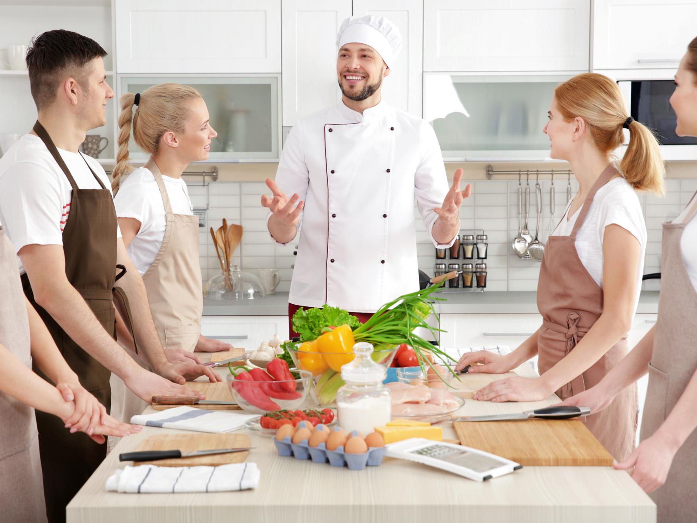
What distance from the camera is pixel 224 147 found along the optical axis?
3.56m

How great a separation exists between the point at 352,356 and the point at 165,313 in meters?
1.07

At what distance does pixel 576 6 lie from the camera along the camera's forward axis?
11.3 feet

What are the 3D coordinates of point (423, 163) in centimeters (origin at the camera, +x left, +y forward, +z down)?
(-27, 251, -35)

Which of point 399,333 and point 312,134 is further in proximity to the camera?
point 312,134

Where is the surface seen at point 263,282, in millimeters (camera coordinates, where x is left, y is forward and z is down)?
(455, 3731, 112)

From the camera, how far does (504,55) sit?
3480 millimetres

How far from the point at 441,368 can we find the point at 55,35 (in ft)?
4.17

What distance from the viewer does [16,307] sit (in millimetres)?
1382

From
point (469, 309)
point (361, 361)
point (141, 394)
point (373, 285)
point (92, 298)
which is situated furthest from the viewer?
point (469, 309)

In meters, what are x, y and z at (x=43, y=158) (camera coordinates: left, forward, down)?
(0.74, 1.67, -0.25)

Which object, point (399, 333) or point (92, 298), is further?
point (92, 298)

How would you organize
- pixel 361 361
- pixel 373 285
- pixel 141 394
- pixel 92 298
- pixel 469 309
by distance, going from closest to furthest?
1. pixel 361 361
2. pixel 141 394
3. pixel 92 298
4. pixel 373 285
5. pixel 469 309

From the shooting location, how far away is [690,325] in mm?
1371

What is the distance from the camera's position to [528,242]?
155 inches

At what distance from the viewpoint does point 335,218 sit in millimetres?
2474

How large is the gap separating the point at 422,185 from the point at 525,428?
138cm

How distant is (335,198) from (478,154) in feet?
4.35

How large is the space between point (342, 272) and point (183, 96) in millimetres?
803

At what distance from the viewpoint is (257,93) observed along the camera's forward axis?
351 centimetres

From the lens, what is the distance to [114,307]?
1.85 metres

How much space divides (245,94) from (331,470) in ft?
9.01
